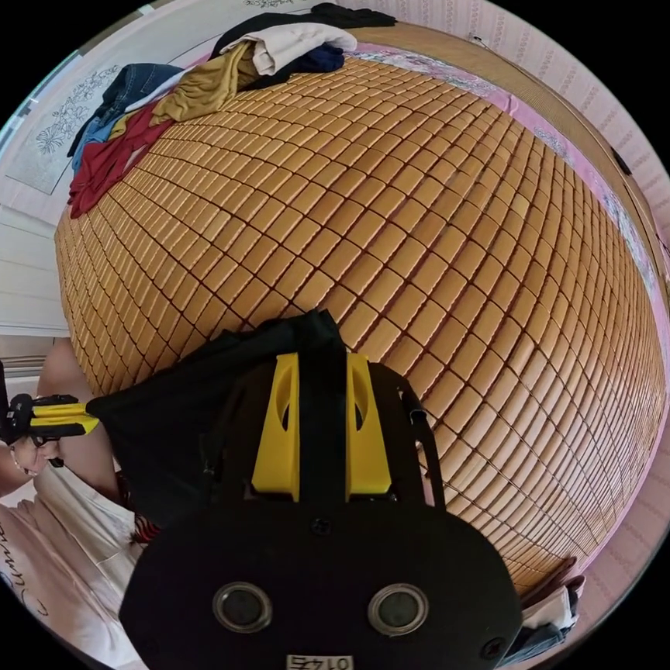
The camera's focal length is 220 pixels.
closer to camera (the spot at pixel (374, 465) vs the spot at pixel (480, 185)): the spot at pixel (374, 465)
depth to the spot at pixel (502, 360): 141 mm
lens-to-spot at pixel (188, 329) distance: 167 mm
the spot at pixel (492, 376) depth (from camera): 140 mm
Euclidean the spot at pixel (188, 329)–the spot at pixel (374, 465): 185 mm
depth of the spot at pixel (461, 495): 131 mm
